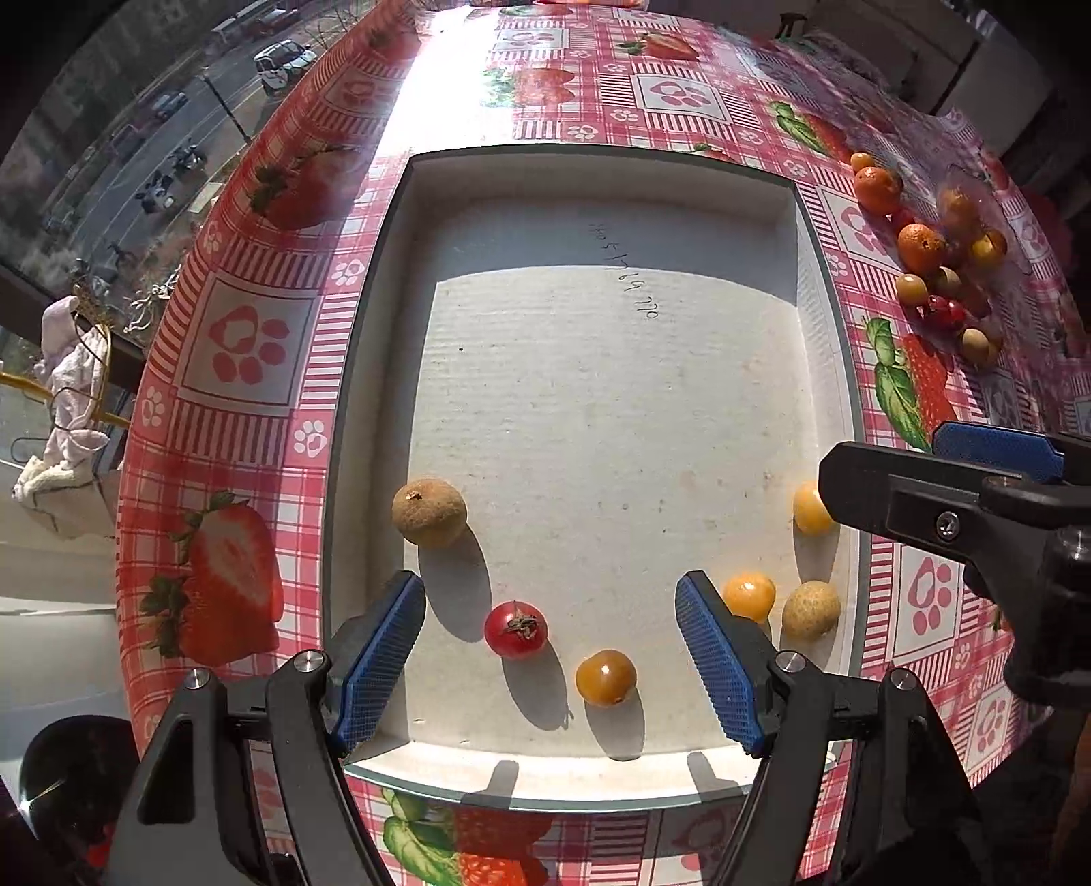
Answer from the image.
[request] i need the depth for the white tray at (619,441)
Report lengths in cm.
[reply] ~17 cm
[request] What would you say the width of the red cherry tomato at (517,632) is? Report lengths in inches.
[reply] ~1 in
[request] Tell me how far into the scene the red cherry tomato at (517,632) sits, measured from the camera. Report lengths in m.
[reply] ~0.14 m
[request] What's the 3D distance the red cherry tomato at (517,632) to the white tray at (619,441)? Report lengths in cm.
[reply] ~8 cm
